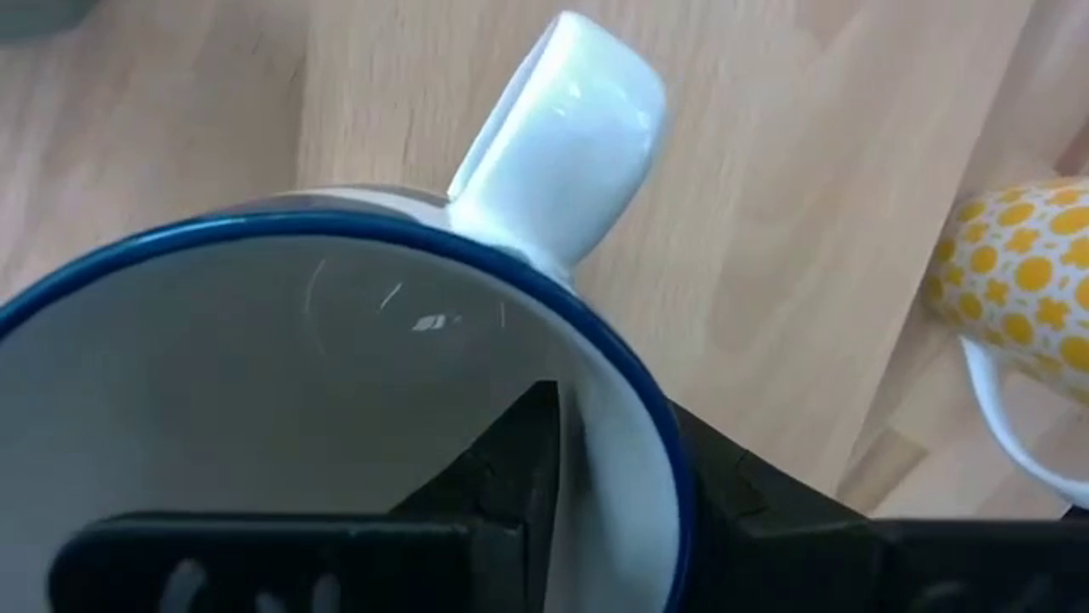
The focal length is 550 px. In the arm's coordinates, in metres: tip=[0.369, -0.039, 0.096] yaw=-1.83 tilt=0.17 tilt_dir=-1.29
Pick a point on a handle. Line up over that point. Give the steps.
Handle: at (562, 120)
Where the gripper would land: (553, 322)
Error right in the picture: about -0.009 m
Error up in the picture: about 0.053 m
Picture right, in the arm's axes = (cos(yaw), sin(yaw)) = (cos(-1.83), sin(-1.83)) = (-0.256, -0.967)
Picture up, in the arm's axes = (-sin(yaw), cos(yaw)) = (0.967, -0.256)
Move = error right * picture right + error up * picture up = -0.009 * (-0.256, -0.967) + 0.053 * (0.967, -0.256) = (0.054, -0.005) m
New position = tip + move = (0.369, -0.039) + (0.054, -0.005) = (0.423, -0.044) m
Distance to move = sqrt(0.054^2 + (-0.005)^2) = 0.054 m
Lined up already (within 0.02 m)? 0.054 >= 0.02, so no
